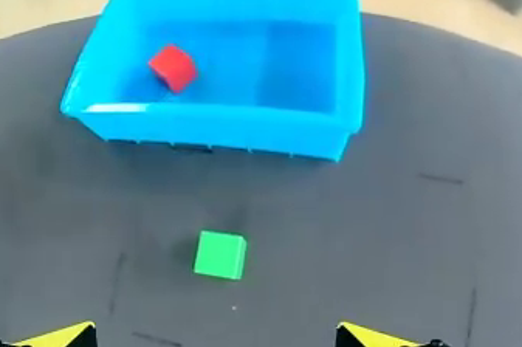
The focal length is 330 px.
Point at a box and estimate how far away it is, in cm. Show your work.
Position in the image: (220, 254)
Endpoints: (195, 250), (246, 259)
Apparent size = sqrt((246 - 195)**2 + (259 - 250)**2) = 52 px
Physical size ~ 3.6 cm
Depth = focal length * physical size / apparent size = 330 * 3.6 / 52 = 22.8 cm
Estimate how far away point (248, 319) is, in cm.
24.0
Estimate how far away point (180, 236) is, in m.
0.266
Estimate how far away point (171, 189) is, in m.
0.277
